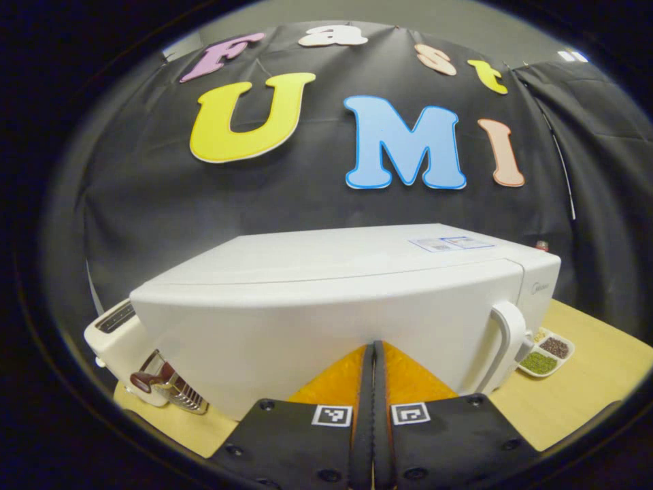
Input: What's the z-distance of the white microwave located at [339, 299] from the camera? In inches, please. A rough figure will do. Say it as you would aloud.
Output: five inches
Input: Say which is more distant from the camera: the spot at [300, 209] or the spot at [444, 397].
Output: the spot at [300, 209]
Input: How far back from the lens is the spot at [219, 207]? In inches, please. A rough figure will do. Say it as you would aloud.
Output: nineteen inches
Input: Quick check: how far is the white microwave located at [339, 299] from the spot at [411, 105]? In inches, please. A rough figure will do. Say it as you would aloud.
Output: twenty-seven inches
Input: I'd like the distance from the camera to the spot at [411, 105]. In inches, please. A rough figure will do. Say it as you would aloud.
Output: nineteen inches
